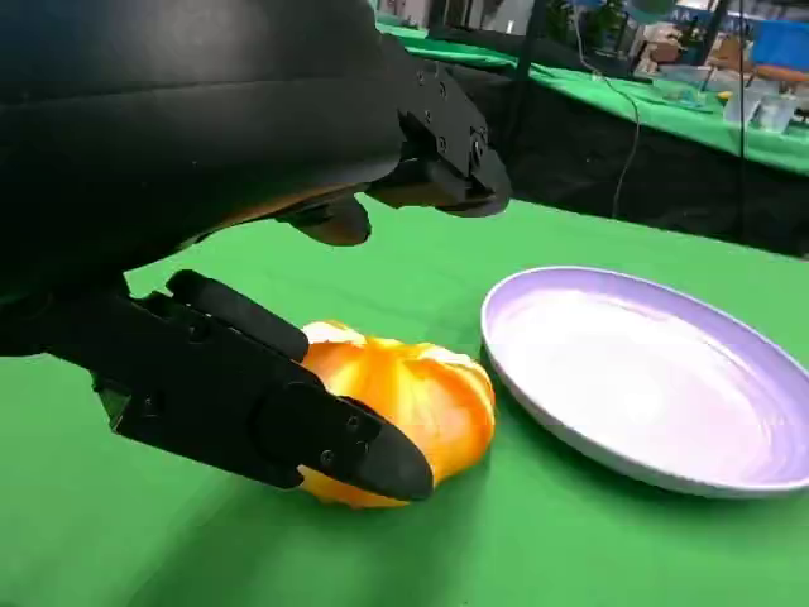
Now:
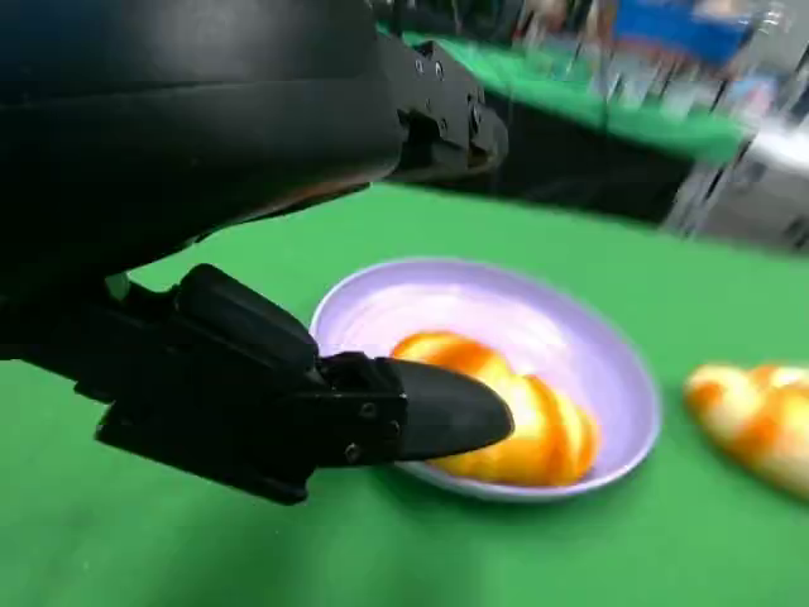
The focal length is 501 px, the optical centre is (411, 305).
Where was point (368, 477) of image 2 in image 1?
[543, 462]
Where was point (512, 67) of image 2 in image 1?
[639, 93]
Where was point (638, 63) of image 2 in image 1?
[779, 91]
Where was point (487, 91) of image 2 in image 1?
[614, 116]
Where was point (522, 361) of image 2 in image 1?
[682, 373]
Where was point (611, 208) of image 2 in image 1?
[742, 239]
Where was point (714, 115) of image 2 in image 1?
out of view
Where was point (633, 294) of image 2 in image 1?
[793, 320]
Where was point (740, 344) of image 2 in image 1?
out of view
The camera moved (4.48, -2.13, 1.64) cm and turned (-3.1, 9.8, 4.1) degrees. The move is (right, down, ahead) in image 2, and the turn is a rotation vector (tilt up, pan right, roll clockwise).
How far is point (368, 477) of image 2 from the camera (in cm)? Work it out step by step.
Same point in image 1: (543, 462)
Lens distortion: small
With the camera's turn undone = (543, 462) rotated by (3.1, -9.8, -4.1) degrees = (463, 422)
Parallax in x = 463 - 368 = 95 px
Pixels from centre = 463 - 411 = 52 px
Depth = (focal length × move right - pixels from centre × move ahead) / parallax = (501 × 4.48 - 52 × 1.64) / 95 = (2244.48 - 85.28) / 95 = 2159.2 / 95 = 22.7 cm
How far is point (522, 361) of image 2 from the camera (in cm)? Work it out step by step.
Same point in image 1: (682, 373)
Lens distortion: small
With the camera's turn undone = (682, 373) rotated by (3.1, -9.8, -4.1) degrees = (582, 327)
Parallax in x = 582 - 522 = 60 px
Pixels from centre = 582 - 411 = 171 px
Depth = (focal length × move right - pixels from centre × move ahead) / parallax = (501 × 4.48 - 171 × 1.64) / 60 = (2244.48 - 280.44) / 60 = 1964.04 / 60 = 32.7 cm
